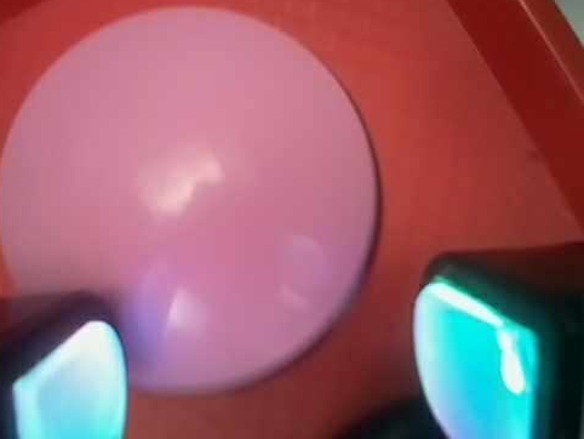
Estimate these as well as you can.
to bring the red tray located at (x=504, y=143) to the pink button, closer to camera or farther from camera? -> closer
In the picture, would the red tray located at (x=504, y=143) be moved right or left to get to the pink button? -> left
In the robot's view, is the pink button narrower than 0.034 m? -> no
